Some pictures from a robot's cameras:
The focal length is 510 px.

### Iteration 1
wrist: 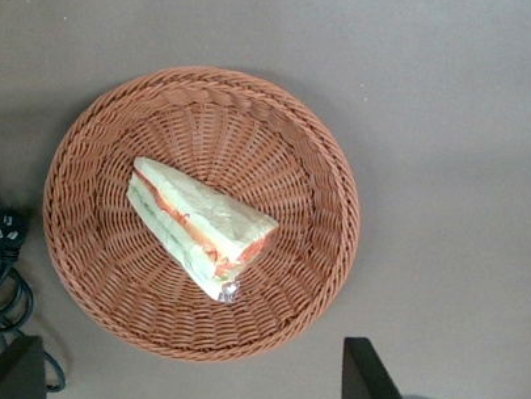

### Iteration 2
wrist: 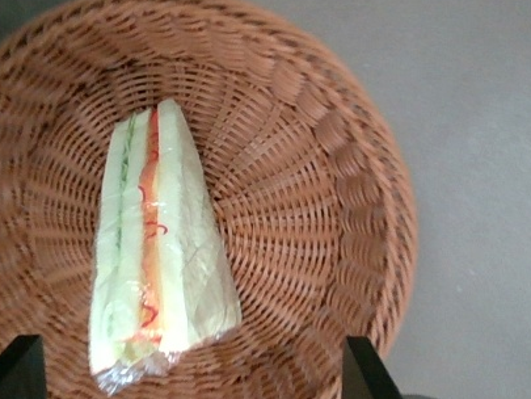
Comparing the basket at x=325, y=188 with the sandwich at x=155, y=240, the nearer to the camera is the sandwich.
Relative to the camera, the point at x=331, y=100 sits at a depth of 0.274 m.
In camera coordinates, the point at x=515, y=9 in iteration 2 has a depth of 0.303 m.
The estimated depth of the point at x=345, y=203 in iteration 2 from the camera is 0.322 m.
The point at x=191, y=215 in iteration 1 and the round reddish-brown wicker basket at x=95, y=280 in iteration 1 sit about 0.151 m from each other.
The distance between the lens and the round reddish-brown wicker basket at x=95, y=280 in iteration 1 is 0.511 m.
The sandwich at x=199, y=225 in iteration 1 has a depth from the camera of 0.428 m.
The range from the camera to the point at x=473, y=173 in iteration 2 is 0.328 m.
